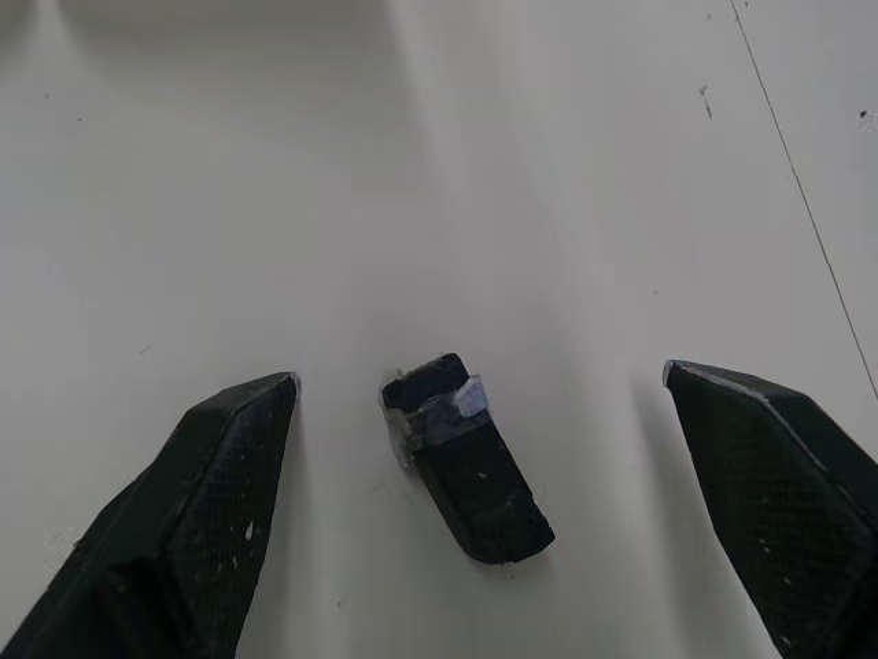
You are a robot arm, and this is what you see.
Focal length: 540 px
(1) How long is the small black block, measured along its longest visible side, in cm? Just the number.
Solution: 3.9
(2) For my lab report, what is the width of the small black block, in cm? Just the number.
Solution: 1.7
